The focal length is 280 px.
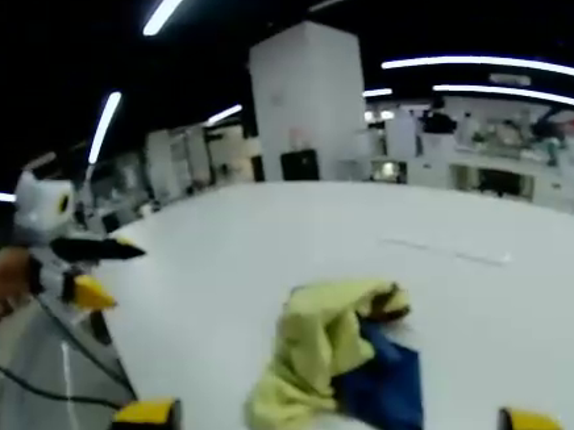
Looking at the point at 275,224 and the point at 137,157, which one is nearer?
the point at 275,224

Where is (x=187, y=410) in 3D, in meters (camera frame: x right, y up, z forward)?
(-0.126, -0.211, 0.243)

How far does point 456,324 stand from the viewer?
0.963 ft

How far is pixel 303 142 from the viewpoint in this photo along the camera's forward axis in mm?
3112

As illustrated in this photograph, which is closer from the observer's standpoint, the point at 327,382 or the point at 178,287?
the point at 327,382

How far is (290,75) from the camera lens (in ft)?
9.898

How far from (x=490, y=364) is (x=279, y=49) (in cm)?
361.4

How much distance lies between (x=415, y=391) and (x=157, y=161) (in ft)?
20.504

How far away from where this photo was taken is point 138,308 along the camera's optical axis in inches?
19.90

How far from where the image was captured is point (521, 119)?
4.385m

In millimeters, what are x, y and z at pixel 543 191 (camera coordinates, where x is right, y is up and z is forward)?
(1992, 346, 1516)

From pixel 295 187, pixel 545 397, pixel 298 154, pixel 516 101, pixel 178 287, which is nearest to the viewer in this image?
pixel 545 397

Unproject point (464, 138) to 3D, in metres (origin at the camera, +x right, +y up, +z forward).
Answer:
(3.305, 1.701, 4.486)

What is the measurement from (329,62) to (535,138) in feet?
14.172

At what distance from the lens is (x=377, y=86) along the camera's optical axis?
5300 mm

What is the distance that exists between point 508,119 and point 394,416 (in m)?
7.043

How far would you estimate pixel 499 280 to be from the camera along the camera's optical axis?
0.362 meters

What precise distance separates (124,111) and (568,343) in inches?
242.81

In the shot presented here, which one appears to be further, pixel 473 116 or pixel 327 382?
pixel 473 116

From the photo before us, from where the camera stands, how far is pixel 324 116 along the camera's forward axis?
117.42 inches

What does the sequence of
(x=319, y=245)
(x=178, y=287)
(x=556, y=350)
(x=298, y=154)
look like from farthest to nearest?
(x=298, y=154)
(x=319, y=245)
(x=178, y=287)
(x=556, y=350)

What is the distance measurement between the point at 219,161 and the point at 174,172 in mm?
1030

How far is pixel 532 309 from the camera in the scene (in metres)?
0.272
